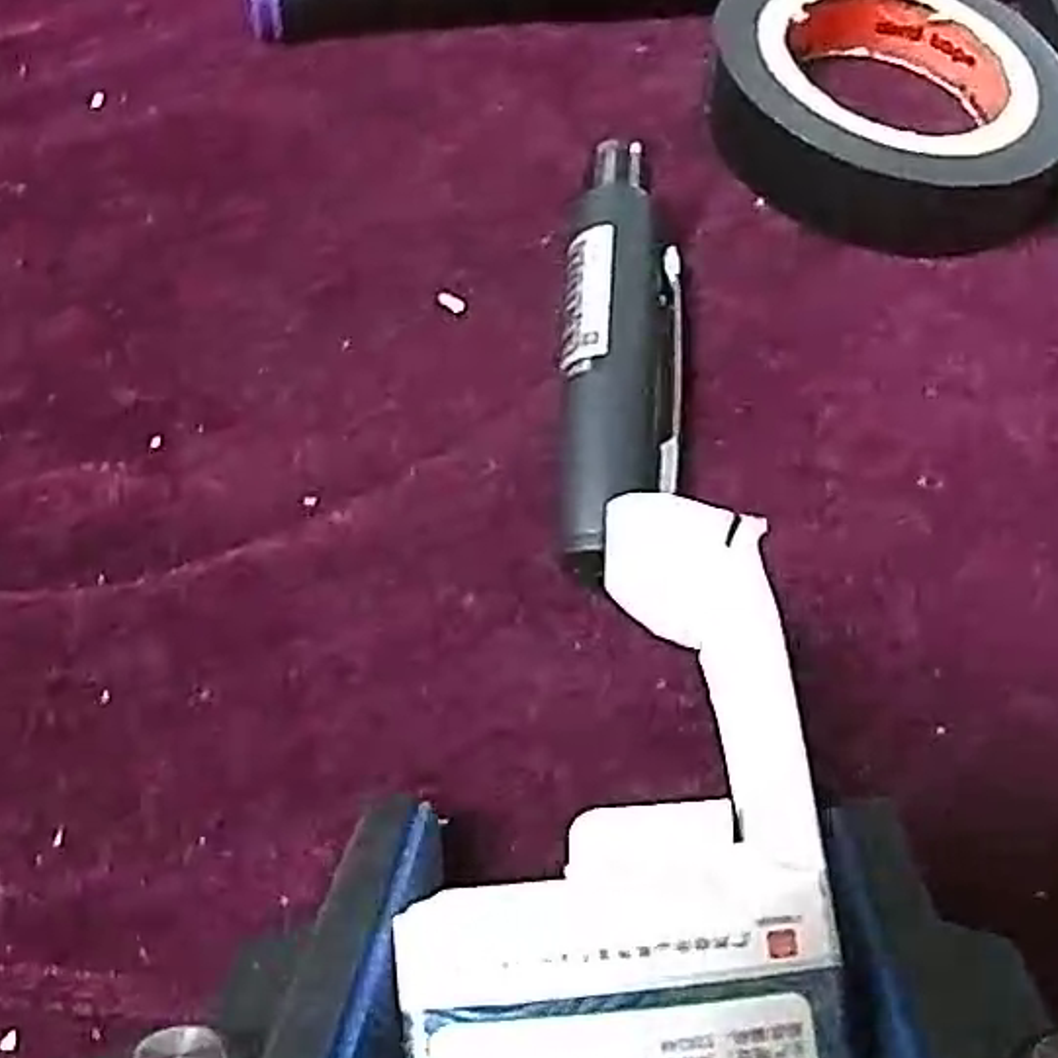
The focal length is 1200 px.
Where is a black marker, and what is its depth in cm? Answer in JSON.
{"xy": [626, 282], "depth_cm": 15.4}
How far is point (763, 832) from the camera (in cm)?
10.0
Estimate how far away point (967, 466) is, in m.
0.156
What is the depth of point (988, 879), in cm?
12.8
